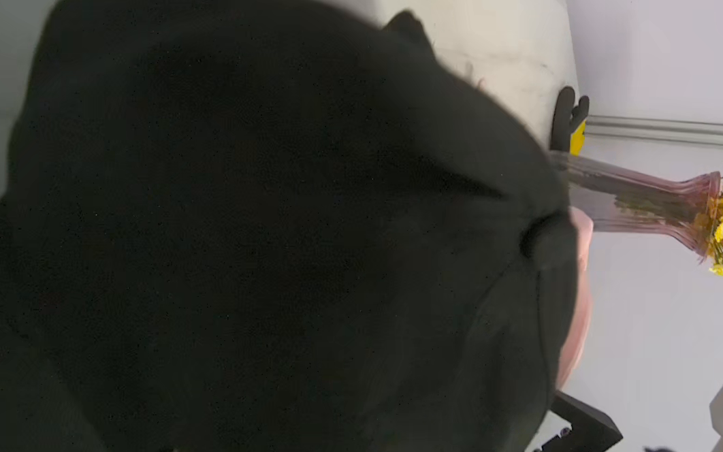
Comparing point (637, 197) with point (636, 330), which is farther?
point (636, 330)

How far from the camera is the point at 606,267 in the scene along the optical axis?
78.6 cm

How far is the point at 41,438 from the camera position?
5.95 inches

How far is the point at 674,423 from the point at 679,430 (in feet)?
0.039

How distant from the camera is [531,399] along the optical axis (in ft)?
0.431

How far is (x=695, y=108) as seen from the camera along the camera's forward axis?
73.1 centimetres

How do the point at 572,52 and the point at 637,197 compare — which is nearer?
the point at 637,197

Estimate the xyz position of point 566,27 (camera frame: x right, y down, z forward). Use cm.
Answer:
(30.2, -27.3, 63.2)

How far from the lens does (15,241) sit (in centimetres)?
13.5

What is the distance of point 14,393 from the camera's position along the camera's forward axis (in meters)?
0.144

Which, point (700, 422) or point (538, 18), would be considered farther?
point (700, 422)

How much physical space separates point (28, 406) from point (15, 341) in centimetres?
2.0

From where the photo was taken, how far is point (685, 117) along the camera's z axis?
0.765m

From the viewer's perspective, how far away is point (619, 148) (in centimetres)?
83.6

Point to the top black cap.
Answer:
(271, 237)

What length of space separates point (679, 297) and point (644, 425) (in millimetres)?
207

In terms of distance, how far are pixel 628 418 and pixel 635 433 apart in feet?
0.073

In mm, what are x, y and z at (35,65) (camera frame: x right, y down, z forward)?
(-89, -42, 139)
